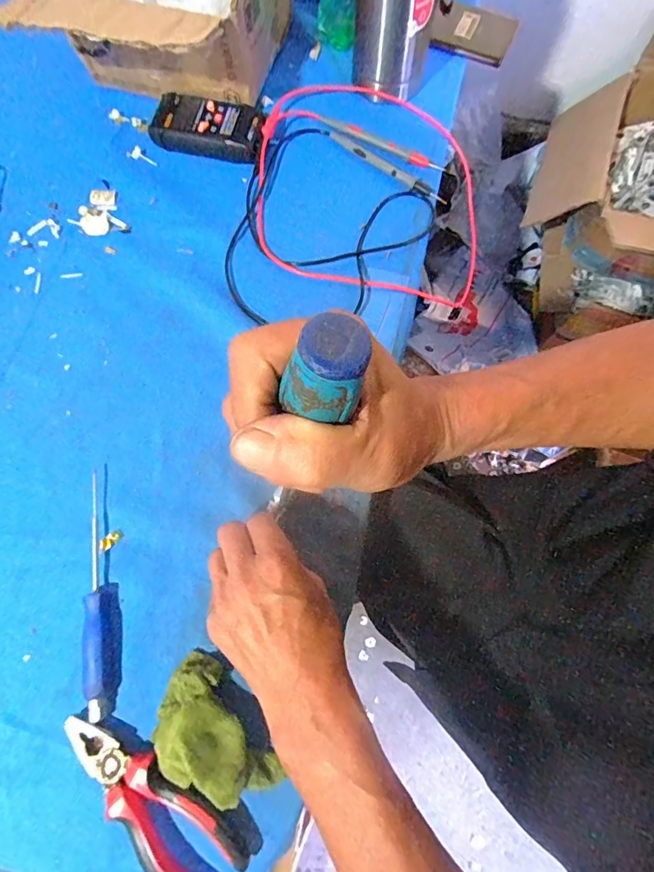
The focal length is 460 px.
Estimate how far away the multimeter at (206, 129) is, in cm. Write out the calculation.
Edge pixels: (152, 119), (261, 140)
True size ~ 11.7 cm
Size in pixels = sqrt((261 - 152)**2 + (140 - 119)**2) = 111 px
Distance from the camera = focal length * true size / size in pixels = 460 * 11.7 / 111 = 48.5 cm
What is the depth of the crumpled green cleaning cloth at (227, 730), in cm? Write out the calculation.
Edge pixels: (191, 651), (265, 790)
True size ~ 11.5 cm
Size in pixels = sqrt((265 - 191)**2 + (790 - 651)**2) = 157 px
Distance from the camera = focal length * true size / size in pixels = 460 * 11.5 / 157 = 33.7 cm
